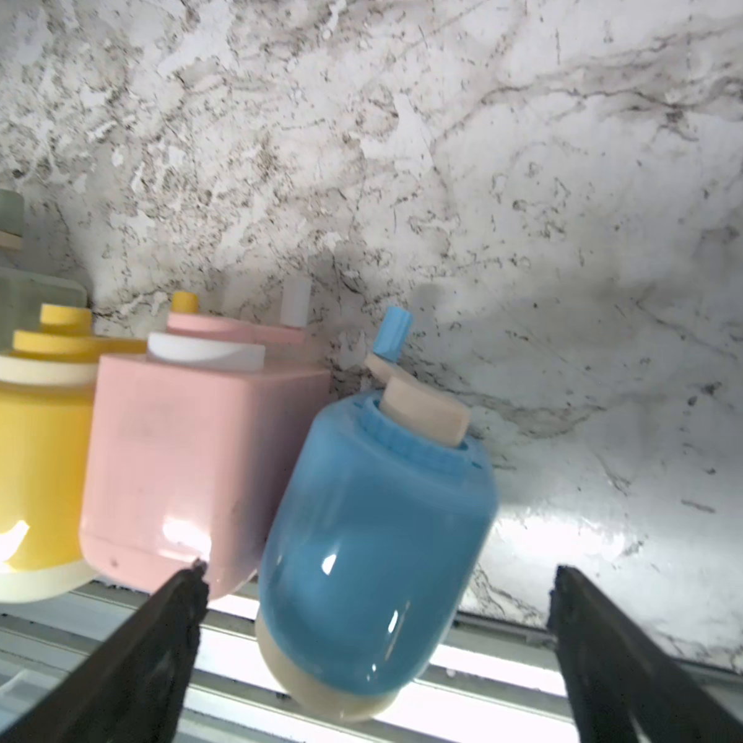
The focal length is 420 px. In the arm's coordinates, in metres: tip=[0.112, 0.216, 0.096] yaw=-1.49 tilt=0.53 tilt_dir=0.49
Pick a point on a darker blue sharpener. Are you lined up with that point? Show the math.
Darker blue sharpener: at (378, 514)
Where the gripper would land: (388, 580)
Error right in the picture ≈ -0.003 m
Error up in the picture ≈ 0.015 m
Picture right, in the arm's axes = (cos(yaw), sin(yaw)) = (cos(-1.49), sin(-1.49)) = (0.081, -0.997)
Picture up, in the arm's axes = (-sin(yaw), cos(yaw)) = (0.997, 0.081)
Move = error right * picture right + error up * picture up = -0.003 * (0.081, -0.997) + 0.015 * (0.997, 0.081) = (0.015, 0.004) m
Target = tip + move = (0.112, 0.216) + (0.015, 0.004) = (0.127, 0.220) m
Distance to move = sqrt(0.015^2 + 0.004^2) = 0.016 m
Lined up (within 0.02 m)? 0.016 < 0.02, so yes
